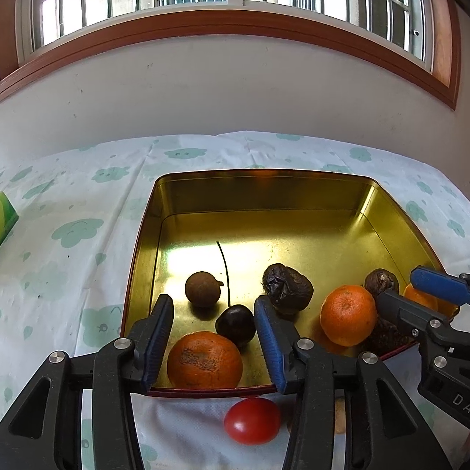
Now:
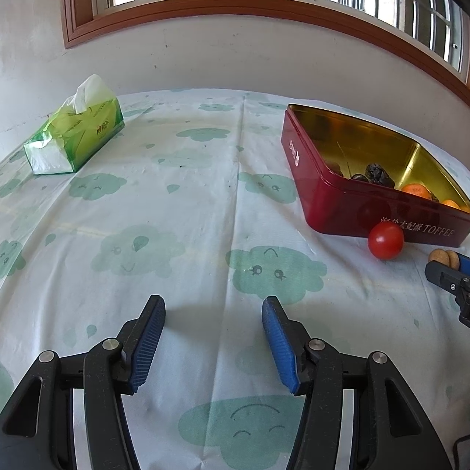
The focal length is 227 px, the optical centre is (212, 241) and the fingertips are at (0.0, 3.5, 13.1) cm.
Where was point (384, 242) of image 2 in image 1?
[247, 432]
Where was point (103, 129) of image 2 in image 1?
out of view
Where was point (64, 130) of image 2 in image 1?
out of view
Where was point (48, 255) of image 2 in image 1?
out of view
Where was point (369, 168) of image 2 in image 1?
[266, 280]
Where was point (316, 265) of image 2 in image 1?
[145, 450]
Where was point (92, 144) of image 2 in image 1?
out of view
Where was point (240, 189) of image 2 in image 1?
[79, 340]
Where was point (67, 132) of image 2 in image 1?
out of view
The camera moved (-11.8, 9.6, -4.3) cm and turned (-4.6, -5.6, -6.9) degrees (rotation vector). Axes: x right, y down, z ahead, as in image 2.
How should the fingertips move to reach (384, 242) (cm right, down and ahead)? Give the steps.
Match in image 1: (247, 432)
Lens distortion: too large to triangulate
Depth: about 13.1 cm
Right of the camera: about 12.6 cm
Down from the camera: about 0.1 cm
Offset = (right, down, depth) - fingertips = (12.6, 0.1, 13.1) - (0.0, 3.5, 13.1) = (12.6, -3.4, 0.0) cm
Would the fingertips close on that exact spot? no
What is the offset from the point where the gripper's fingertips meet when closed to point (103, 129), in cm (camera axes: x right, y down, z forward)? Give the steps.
Match in image 1: out of view, so can't triangulate
Depth: about 25.3 cm
Right of the camera: about -14.7 cm
Down from the camera: about -15.0 cm
Offset = (right, down, depth) - fingertips = (-14.7, -15.0, 25.3) - (0.0, 3.5, 13.1) = (-14.7, -18.5, 12.2) cm
Would the fingertips close on that exact spot? no
